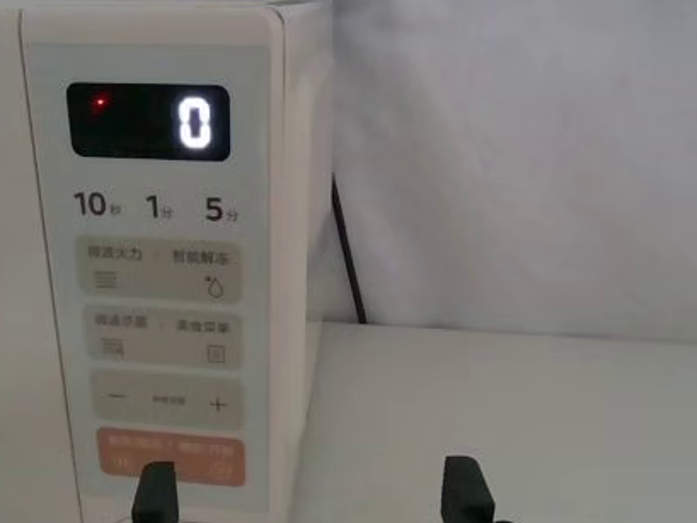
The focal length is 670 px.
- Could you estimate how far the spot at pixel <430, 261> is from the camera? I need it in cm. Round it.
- about 54 centimeters
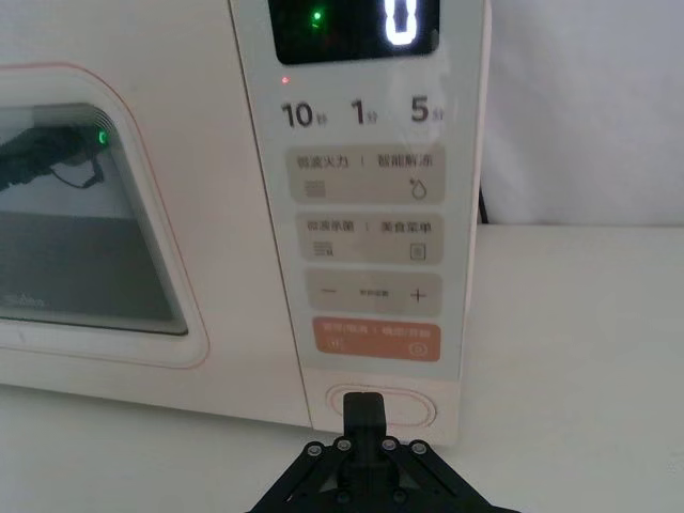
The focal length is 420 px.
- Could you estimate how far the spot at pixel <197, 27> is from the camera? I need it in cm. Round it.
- about 14 centimeters
